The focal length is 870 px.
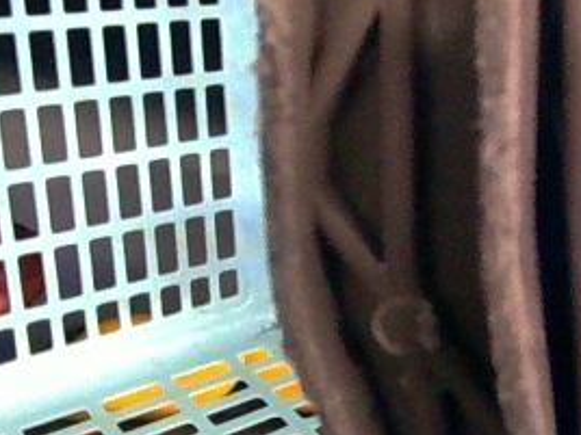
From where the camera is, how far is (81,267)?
33.0 centimetres

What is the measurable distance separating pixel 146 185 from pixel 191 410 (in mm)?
89

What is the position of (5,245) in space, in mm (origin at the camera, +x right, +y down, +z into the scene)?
(-102, 10, 327)

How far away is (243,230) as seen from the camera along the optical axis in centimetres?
37.8

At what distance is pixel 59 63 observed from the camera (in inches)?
12.59

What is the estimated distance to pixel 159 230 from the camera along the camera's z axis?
36.3 cm

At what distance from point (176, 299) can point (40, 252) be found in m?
0.06

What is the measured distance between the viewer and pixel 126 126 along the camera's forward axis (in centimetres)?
35.1

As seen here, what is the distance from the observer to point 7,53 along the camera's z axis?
318 mm

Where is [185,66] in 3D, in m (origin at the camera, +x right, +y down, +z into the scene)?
(-0.042, -0.062, 0.358)

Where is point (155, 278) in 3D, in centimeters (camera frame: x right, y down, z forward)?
(-5.4, 2.4, 36.2)

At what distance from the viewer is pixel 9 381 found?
0.34m

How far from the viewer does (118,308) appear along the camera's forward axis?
13.92 inches

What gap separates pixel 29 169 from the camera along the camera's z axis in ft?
1.07

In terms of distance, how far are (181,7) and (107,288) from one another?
11.3cm

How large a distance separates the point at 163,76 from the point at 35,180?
6.2 cm
